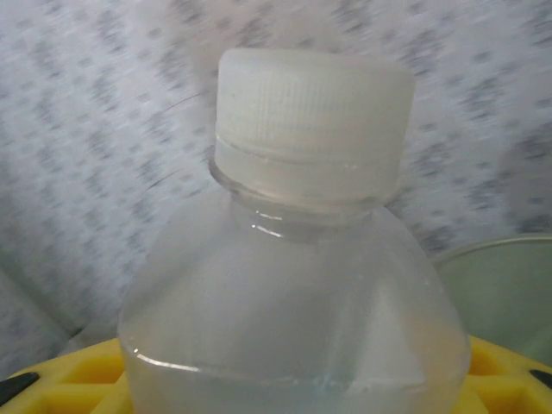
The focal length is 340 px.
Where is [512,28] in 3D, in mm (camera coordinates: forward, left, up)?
(330, -233, 177)

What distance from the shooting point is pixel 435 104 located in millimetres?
386

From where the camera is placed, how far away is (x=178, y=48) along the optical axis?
0.41 m

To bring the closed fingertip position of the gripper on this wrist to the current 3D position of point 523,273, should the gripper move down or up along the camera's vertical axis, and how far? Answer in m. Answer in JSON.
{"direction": "down", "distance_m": 0.025}

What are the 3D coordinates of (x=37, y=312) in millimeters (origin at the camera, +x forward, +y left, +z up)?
(815, 586, -257)

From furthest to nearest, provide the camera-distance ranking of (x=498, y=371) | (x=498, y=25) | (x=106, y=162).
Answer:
1. (x=106, y=162)
2. (x=498, y=25)
3. (x=498, y=371)

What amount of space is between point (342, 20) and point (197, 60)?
179 mm

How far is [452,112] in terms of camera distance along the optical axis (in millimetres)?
387

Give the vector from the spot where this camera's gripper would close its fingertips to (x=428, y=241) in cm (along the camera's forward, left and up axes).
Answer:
(40.2, -22.2, -1.6)

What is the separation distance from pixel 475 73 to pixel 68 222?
2.294 feet

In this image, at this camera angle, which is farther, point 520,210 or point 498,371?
point 520,210

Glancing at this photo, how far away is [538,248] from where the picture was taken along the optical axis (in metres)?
0.29

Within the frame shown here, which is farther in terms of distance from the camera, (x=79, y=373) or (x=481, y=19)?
(x=481, y=19)

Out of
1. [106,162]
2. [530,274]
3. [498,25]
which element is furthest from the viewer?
[106,162]

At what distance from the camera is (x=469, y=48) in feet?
1.14

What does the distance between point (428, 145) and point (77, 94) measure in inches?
19.12

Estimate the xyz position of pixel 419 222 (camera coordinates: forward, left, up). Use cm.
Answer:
(48.0, -20.3, -2.2)

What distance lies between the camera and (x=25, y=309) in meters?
0.79

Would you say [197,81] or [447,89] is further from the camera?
[197,81]

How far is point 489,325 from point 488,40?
0.29 m

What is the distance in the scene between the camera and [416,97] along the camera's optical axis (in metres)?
0.39

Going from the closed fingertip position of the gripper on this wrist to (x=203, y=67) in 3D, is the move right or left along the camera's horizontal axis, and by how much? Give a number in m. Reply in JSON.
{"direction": "left", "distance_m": 0.092}

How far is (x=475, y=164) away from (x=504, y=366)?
414 millimetres

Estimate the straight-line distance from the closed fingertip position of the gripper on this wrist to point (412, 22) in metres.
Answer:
0.37

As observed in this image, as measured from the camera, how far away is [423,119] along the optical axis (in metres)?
0.40

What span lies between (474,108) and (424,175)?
3.84 inches

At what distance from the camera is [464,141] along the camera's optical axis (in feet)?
1.32
